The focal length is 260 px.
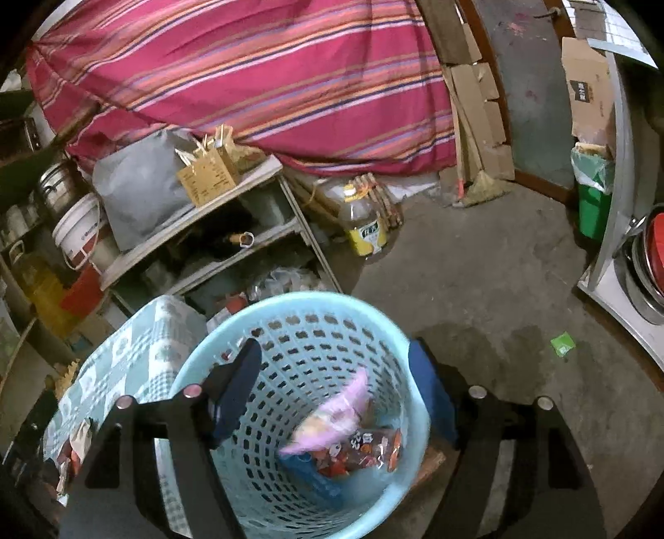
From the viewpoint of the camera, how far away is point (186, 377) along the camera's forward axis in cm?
22.7

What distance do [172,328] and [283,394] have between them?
0.23 metres

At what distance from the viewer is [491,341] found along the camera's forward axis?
2.075 ft

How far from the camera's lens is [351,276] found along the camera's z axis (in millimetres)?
1073

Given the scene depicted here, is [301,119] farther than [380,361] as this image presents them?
Yes

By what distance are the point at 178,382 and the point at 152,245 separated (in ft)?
2.02

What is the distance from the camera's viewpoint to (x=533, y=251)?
78.7 cm

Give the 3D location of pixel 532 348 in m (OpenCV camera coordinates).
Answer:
(0.575, 0.222, 0.549)

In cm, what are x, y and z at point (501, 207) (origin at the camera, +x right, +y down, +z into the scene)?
(84.3, -32.8, 105.4)

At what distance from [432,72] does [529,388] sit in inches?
55.52

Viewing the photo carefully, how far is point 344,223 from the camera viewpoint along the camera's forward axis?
1037mm

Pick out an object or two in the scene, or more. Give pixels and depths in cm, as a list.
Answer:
- blue basket (199,365): 24.3 cm
- pink packet (332,419): 27.9 cm

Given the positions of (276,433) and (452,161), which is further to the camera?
(452,161)

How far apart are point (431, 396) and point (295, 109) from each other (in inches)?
42.17

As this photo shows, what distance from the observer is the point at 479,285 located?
795 mm

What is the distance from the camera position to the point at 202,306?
98.3 cm

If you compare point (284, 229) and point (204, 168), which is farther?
point (284, 229)

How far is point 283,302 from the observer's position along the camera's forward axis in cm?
26.9
